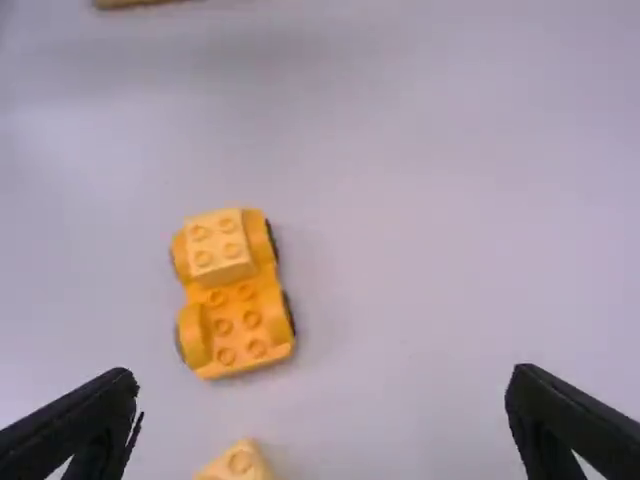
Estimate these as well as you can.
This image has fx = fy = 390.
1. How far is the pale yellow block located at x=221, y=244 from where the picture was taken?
8.2 inches
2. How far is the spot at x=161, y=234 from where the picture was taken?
10.4 inches
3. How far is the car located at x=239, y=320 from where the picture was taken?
8.2 inches
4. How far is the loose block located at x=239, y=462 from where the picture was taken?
7.0 inches
